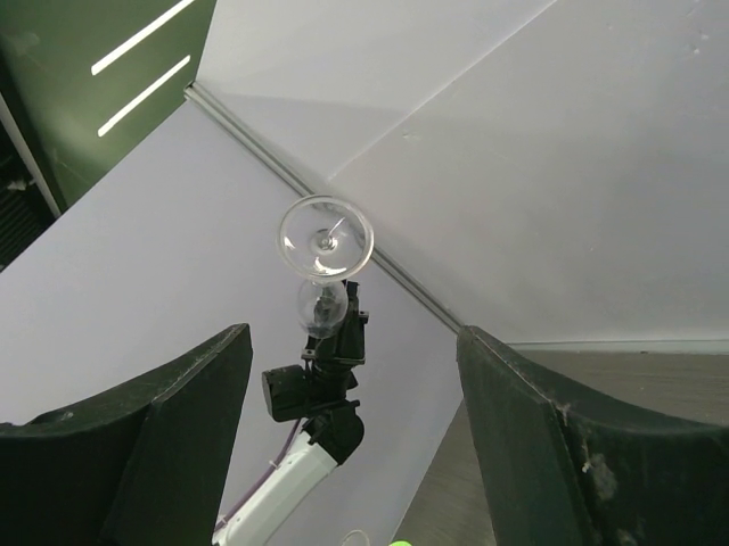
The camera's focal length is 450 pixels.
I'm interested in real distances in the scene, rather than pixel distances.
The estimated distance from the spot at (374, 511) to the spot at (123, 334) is 26 in.
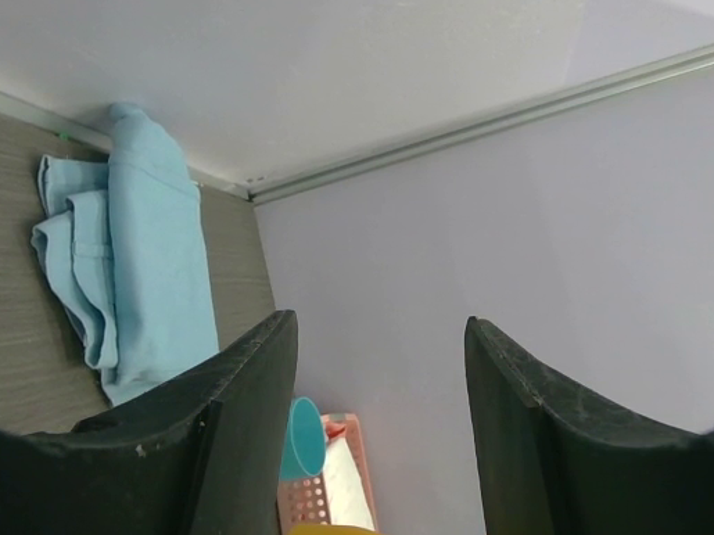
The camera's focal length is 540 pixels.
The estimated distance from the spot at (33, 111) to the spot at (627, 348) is 35 in.
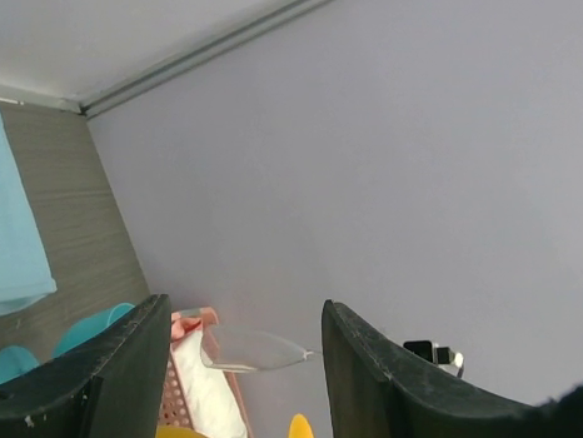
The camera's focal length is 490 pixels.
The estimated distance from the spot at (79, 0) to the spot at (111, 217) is 15 in.
